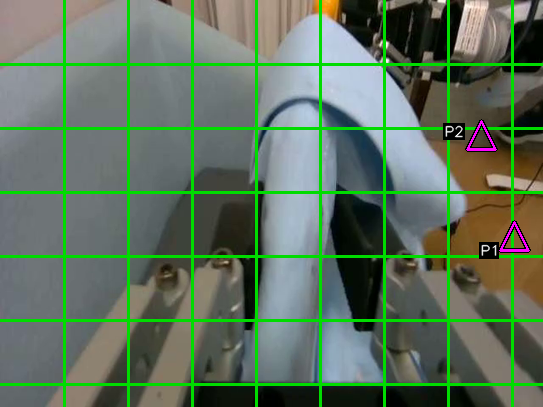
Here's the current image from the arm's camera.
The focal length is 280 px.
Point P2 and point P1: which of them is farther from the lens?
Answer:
point P2
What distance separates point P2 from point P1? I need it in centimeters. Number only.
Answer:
50.7
